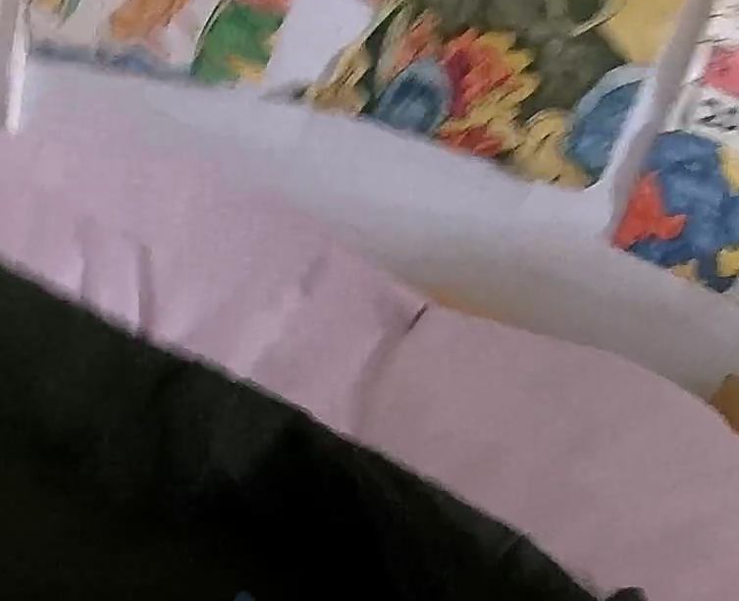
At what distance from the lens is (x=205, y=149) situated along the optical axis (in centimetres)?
46.8

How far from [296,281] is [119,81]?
9.54 inches

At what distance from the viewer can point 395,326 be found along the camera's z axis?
37.0 cm

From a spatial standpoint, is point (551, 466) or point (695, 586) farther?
point (551, 466)

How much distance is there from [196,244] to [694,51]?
0.391 meters

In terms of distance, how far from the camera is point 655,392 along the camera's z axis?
1.142 feet

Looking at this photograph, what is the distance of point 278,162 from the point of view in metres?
0.470

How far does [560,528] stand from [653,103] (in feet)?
1.118

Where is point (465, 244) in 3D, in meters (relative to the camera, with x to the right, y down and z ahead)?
(0.075, -0.046, 0.477)

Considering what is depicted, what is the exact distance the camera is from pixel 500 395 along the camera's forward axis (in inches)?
12.69

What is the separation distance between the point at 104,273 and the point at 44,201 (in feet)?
0.333

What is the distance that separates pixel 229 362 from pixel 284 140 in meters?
0.230

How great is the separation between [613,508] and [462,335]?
152mm

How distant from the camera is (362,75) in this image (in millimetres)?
439

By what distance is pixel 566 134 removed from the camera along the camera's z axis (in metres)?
0.437

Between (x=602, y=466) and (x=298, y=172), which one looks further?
(x=298, y=172)

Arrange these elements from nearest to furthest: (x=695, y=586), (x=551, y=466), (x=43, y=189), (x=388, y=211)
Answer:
1. (x=695, y=586)
2. (x=551, y=466)
3. (x=43, y=189)
4. (x=388, y=211)

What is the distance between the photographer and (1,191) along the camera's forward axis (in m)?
0.360

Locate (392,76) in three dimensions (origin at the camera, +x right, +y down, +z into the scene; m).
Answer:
(0.013, -0.172, 0.437)

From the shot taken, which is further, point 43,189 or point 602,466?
point 43,189

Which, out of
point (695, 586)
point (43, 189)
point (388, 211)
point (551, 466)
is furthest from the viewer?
point (388, 211)

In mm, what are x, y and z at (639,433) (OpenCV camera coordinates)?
(151, 71, 307)

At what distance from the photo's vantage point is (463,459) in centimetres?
27.3
